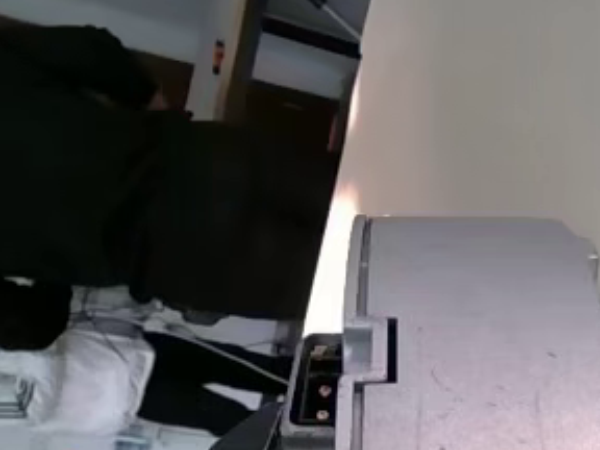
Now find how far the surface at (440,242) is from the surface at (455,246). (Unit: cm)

0.2cm.

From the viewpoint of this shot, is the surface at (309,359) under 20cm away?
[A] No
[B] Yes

B

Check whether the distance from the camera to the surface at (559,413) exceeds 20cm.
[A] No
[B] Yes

A

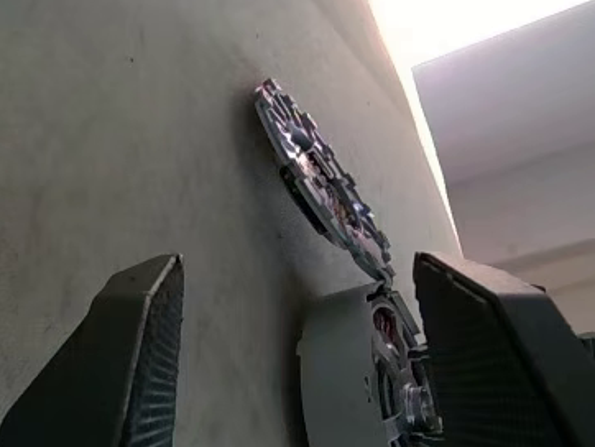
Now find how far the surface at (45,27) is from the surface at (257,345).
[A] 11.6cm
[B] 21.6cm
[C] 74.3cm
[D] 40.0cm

A

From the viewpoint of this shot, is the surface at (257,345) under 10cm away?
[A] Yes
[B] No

B

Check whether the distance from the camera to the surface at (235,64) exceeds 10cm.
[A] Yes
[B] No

A

